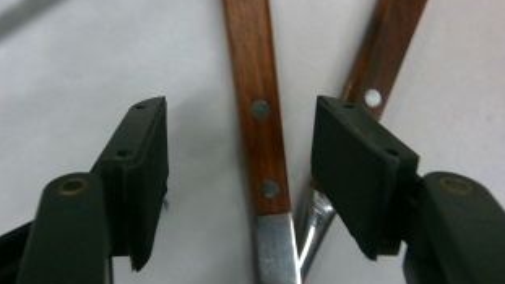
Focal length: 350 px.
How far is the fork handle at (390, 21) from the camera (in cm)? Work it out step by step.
Physical size ~ 1.5 cm
Opposite edges: (374, 15), (414, 32)
Apparent size = sqrt((414 - 374)**2 + (32 - 15)**2) = 43 px
Distance = focal length * physical size / apparent size = 350 * 1.5 / 43 = 12.2 cm
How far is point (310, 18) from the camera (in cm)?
12.9
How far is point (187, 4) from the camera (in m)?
0.123
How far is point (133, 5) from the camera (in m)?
0.121
